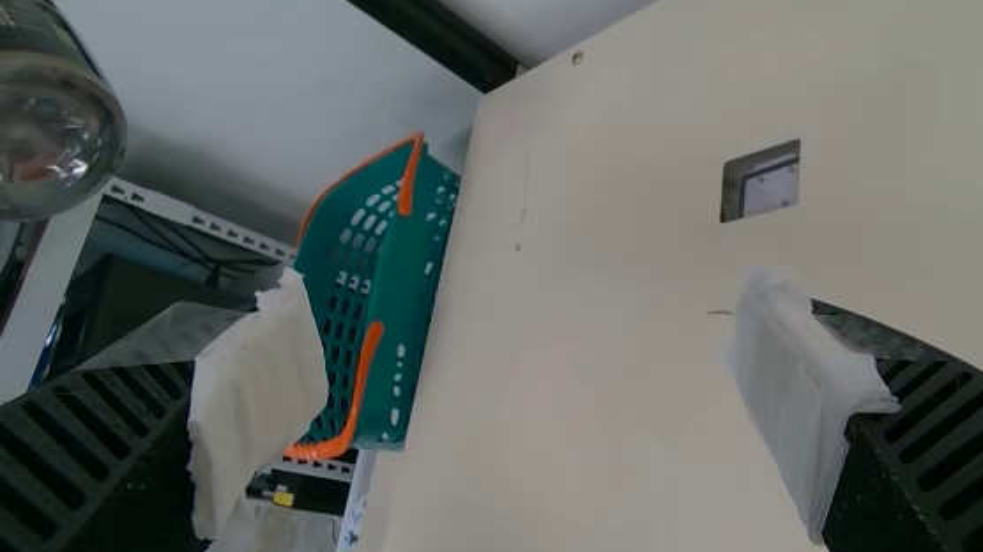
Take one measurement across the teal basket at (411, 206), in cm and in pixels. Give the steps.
True size ≈ 37.7 cm
Edge pixels: (327, 457), (393, 147)
Size in pixels = √((393 − 327)² + (457 − 147)²) = 317 px
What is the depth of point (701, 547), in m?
0.435
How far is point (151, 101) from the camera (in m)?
1.034
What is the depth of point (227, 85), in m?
0.965
